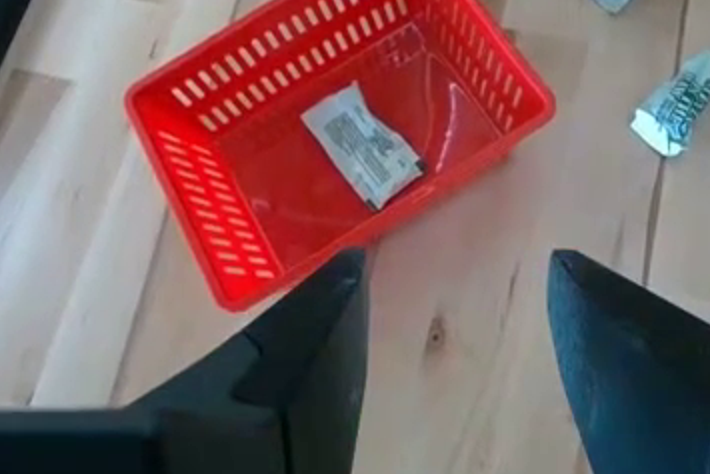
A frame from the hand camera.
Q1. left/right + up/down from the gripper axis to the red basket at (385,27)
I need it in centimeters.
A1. 1.9 cm left and 0.9 cm up.

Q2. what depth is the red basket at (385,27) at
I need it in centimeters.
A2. 32.5 cm.

